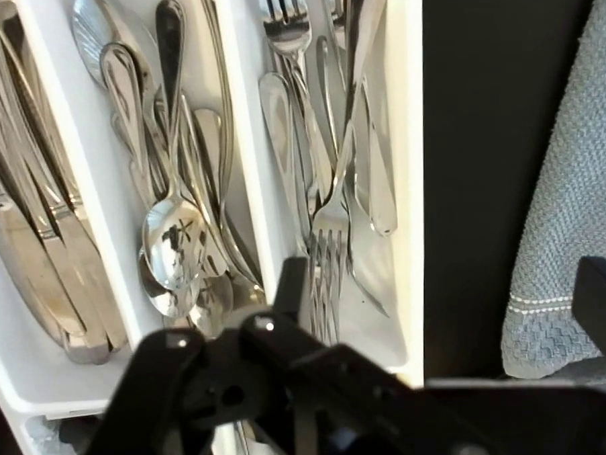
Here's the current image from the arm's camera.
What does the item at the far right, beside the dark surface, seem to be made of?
Woven fabric
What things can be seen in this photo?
Knives, spoons, forks, white tray, grey-blue cloth, black gripper
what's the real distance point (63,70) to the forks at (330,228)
approximately 17.6 cm
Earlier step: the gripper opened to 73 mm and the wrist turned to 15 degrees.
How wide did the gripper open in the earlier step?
The gripper opened to 73 mm.
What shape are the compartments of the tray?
Long and roughly rectangular
